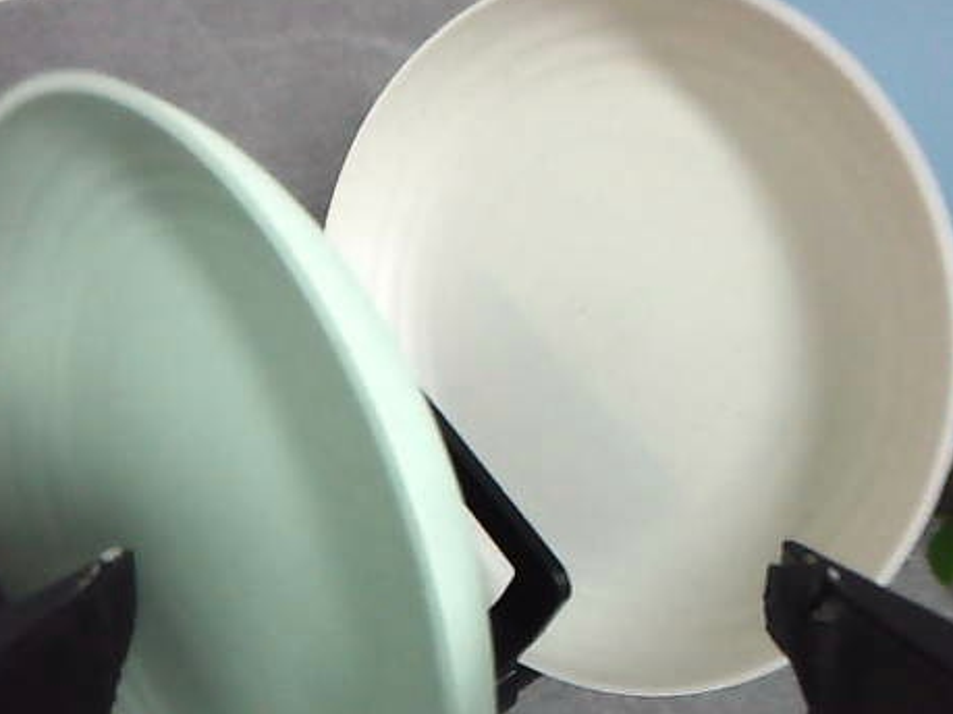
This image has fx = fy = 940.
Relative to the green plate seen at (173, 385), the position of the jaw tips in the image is lower.
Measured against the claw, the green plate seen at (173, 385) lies left.
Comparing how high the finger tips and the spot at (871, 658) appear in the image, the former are higher.
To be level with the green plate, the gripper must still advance 8.8 cm.
